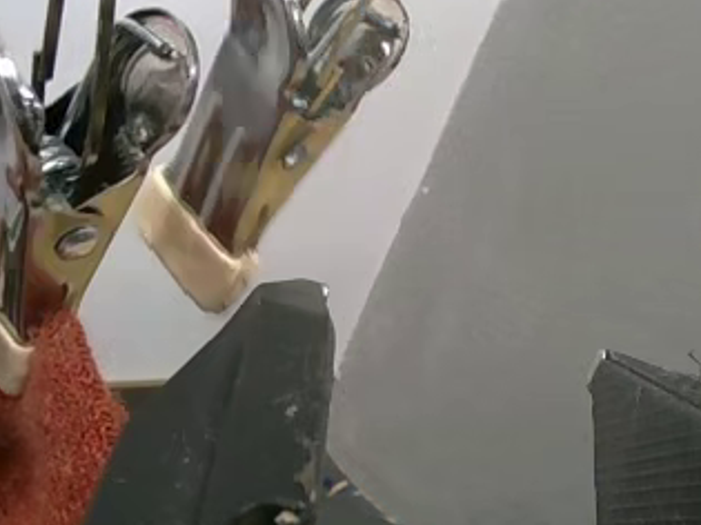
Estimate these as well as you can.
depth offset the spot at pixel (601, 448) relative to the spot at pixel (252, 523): 3.2 cm
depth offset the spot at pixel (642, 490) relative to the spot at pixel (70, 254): -5.1 cm
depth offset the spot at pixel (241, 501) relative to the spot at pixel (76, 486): -6.2 cm
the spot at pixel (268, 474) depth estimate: 6.7 cm
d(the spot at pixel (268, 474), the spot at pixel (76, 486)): 7.0 cm
